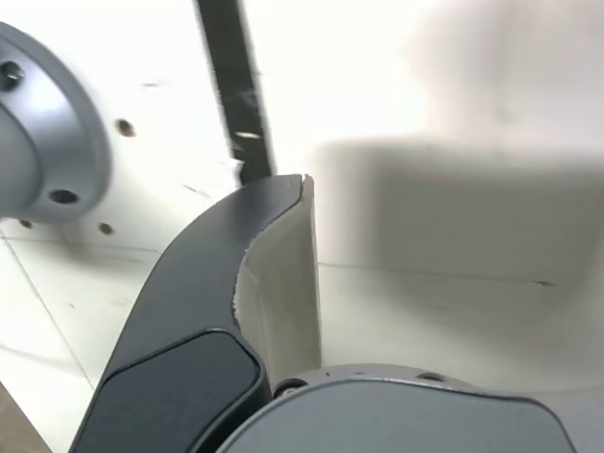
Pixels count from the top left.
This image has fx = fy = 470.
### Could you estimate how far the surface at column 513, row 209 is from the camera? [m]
0.190 m

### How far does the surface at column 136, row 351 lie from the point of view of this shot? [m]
0.073 m

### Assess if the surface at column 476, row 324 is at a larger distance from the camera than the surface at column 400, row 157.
yes

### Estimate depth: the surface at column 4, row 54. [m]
0.203 m

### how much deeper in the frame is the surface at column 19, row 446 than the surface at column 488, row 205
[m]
2.351 m

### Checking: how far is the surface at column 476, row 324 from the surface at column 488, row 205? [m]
0.068 m

